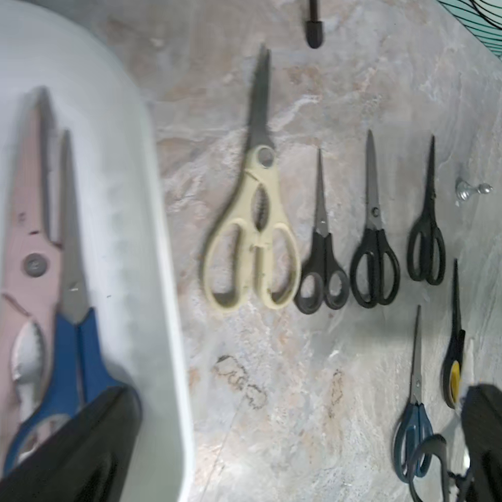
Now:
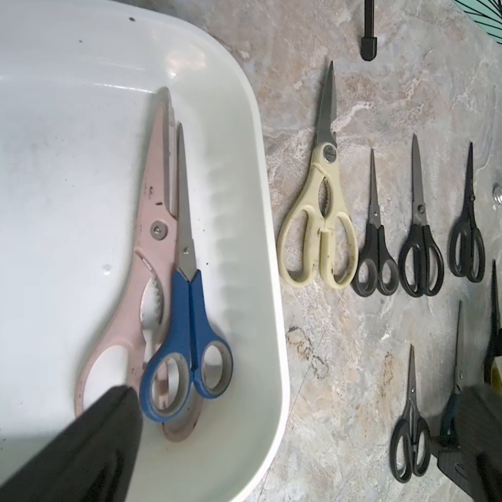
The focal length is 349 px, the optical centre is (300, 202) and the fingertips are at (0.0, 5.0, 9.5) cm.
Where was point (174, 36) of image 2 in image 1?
[21, 23]
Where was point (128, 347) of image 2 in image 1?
out of view
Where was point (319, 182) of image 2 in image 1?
[253, 190]
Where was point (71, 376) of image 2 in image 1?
out of view
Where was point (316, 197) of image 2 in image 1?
[248, 208]
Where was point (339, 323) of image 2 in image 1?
[279, 345]
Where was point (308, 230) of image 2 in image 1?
[240, 246]
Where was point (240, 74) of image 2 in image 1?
[119, 68]
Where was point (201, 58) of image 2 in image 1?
[72, 49]
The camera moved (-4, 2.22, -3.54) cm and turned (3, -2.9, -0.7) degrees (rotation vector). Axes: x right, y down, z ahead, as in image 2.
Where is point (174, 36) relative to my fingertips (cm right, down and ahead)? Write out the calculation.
Match in image 1: (21, 23)
Lens distortion: small
With the camera's turn undone = (21, 23) rotated by (-3, 2.9, 0.7) degrees = (57, 49)
Shift in x = 57 − 174 = -117 px
Pixels from centre = 57 − 300 = -243 px
Depth = (focal length × move right − pixels from centre × move ahead) / shift = (349 × (-4) − (-243) × (-3.54)) / (-117) = (-1396 − 860.22) / (-117) = -2256.22 / (-117) = 19.3 cm
Right of the camera ≈ -7.0 cm
Down from the camera ≈ -8.7 cm
From the fingertips = (right, down, depth) − fingertips = (-7.0, -8.7, 19.3) − (0.0, 5.0, 9.5) = (-7.0, -13.7, 9.8) cm
Would closing now pinch that exact spot? no
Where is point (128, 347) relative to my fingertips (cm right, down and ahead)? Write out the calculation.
Match in image 1: out of view, so can't triangulate
Depth ≈ 20.9 cm
Right of the camera ≈ -10.3 cm
Down from the camera ≈ 8.1 cm
From the fingertips = (right, down, depth) − fingertips = (-10.3, 8.1, 20.9) − (0.0, 5.0, 9.5) = (-10.3, 3.1, 11.4) cm
Would closing now pinch that exact spot? no
